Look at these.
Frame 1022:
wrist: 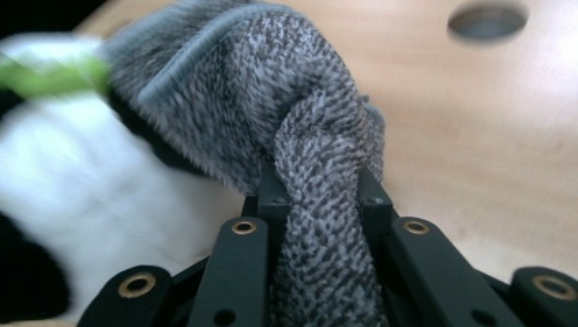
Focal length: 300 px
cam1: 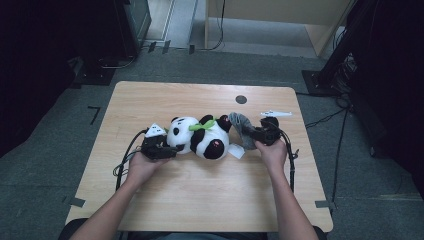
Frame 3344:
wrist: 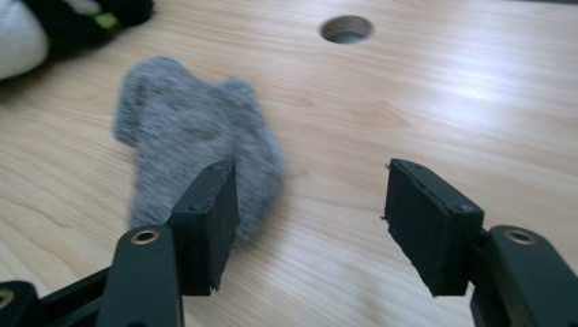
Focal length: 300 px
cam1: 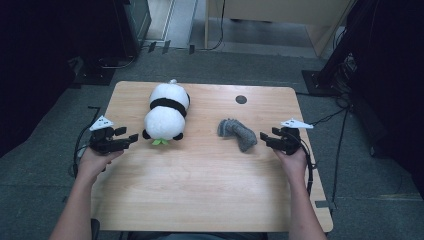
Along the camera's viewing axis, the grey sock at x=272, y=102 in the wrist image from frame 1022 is 85 mm out.
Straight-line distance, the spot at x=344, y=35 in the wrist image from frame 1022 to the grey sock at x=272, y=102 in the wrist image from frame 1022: 204 mm.
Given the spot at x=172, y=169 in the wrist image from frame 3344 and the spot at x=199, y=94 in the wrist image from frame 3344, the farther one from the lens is the spot at x=199, y=94 in the wrist image from frame 3344.
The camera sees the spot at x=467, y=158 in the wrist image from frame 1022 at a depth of 166 mm.
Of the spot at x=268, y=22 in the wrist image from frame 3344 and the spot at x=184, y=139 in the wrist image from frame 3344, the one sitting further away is the spot at x=268, y=22 in the wrist image from frame 3344.
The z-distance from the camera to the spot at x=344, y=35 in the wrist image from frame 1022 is 258 mm.
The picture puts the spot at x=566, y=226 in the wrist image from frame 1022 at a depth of 136 mm.
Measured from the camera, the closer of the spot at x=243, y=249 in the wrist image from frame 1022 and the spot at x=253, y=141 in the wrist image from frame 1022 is the spot at x=243, y=249 in the wrist image from frame 1022.
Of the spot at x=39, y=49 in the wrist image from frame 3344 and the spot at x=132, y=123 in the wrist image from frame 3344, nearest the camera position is the spot at x=132, y=123 in the wrist image from frame 3344.
